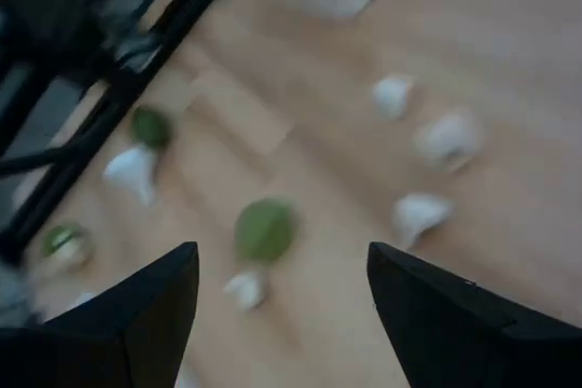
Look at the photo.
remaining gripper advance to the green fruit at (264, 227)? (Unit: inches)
about 7.1 inches
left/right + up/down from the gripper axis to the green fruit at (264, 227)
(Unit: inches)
left: 0.1 inches, down: 3.0 inches
